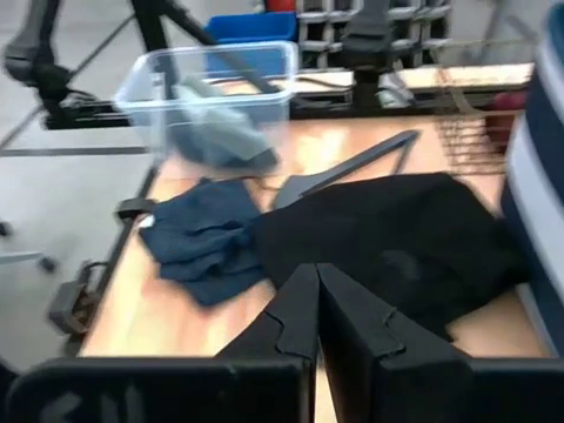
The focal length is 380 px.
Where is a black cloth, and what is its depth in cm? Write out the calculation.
Position in the image: (401, 228)
Edge pixels: (286, 208), (526, 280)
Apparent size = sqrt((526 - 286)^2 + (280 - 208)^2) = 251 px
Physical size: about 27.2 cm
Depth = focal length * physical size / apparent size = 380 * 27.2 / 251 = 41.2 cm
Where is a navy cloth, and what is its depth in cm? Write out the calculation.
Position in the image: (197, 235)
Edge pixels: (160, 269), (259, 214)
Apparent size = sqrt((259 - 160)^2 + (269 - 214)^2) = 113 px
Physical size: about 13.9 cm
Depth = focal length * physical size / apparent size = 380 * 13.9 / 113 = 46.7 cm
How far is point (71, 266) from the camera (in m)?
1.617
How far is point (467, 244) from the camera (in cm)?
41.4
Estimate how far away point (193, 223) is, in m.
0.488
